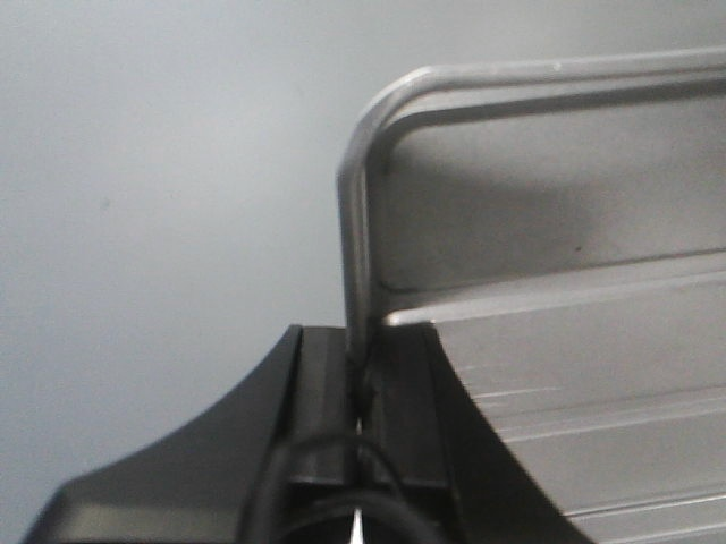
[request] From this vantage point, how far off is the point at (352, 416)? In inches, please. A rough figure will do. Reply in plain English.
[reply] Along the camera's viewing axis, the point at (352, 416) is 4 inches out.
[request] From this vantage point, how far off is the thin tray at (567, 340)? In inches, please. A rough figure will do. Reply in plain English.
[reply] Along the camera's viewing axis, the thin tray at (567, 340) is 7 inches out.
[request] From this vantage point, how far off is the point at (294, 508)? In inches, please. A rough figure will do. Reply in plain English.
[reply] Along the camera's viewing axis, the point at (294, 508) is 3 inches out.
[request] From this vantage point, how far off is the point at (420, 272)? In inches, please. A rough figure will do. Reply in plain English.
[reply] Along the camera's viewing axis, the point at (420, 272) is 6 inches out.
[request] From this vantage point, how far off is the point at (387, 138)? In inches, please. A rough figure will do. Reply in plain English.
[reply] Along the camera's viewing axis, the point at (387, 138) is 5 inches out.
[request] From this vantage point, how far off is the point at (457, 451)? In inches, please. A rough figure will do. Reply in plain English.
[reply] Along the camera's viewing axis, the point at (457, 451) is 3 inches out.
